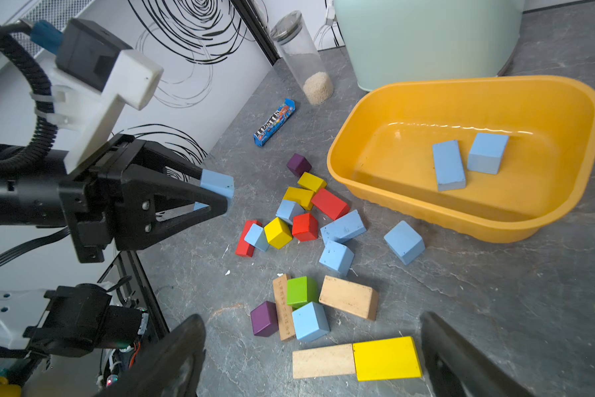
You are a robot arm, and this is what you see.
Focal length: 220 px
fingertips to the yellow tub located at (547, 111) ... 31.0 cm
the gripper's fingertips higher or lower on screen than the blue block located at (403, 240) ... lower
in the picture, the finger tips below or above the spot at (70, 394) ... above
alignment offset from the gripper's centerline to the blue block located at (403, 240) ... right: 10.0 cm and down: 6.2 cm
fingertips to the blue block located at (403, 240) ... 18.2 cm
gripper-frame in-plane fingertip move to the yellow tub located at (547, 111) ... right: 24.3 cm and up: 5.9 cm
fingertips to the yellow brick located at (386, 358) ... 17.0 cm
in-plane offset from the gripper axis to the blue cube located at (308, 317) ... left: 0.5 cm and down: 14.3 cm
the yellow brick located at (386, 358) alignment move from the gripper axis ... right: 7.1 cm and down: 14.0 cm
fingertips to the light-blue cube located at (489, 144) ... 26.9 cm
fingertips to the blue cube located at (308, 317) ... 18.0 cm
